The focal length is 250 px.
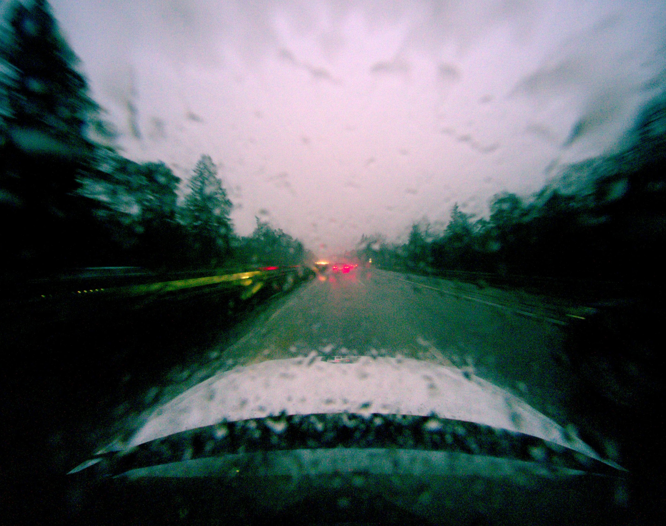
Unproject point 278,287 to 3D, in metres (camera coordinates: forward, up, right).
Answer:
(12.96, -1.34, -3.09)

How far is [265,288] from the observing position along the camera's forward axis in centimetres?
1214

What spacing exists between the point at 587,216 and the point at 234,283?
19.3m

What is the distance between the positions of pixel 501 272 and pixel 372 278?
6507cm

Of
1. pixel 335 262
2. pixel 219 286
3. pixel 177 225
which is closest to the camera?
pixel 219 286

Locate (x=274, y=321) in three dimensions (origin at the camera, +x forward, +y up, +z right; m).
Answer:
(6.90, -1.63, -1.74)

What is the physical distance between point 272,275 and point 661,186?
70.1 feet

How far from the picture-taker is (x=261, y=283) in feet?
36.3

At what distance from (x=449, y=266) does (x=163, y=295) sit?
3383 cm

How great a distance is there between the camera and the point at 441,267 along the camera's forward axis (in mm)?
34370

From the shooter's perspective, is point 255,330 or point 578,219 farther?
point 578,219

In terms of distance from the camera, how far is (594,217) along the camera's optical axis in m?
14.1

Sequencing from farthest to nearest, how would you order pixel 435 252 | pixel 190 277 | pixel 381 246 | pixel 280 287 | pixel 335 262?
pixel 381 246 > pixel 435 252 > pixel 335 262 > pixel 280 287 > pixel 190 277

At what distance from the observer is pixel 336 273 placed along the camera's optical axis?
25.8m

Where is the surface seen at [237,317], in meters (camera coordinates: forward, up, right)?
(6.95, -1.55, -2.80)

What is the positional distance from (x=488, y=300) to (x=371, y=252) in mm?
70326

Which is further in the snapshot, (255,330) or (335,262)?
(335,262)

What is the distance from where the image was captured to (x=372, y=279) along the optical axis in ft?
260

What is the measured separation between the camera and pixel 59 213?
25327mm

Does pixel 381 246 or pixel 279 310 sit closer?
pixel 279 310

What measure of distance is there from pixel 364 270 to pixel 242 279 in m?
70.8

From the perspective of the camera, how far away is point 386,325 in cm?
597

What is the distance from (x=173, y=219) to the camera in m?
39.5
